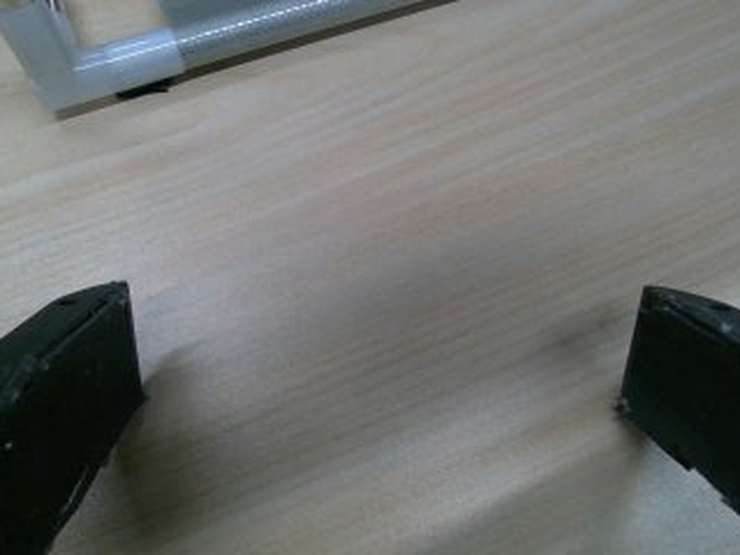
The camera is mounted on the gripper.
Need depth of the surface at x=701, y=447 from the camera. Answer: ~7.6 cm
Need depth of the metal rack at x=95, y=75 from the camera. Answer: ~11.7 cm
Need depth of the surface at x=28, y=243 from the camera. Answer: ~10.7 cm
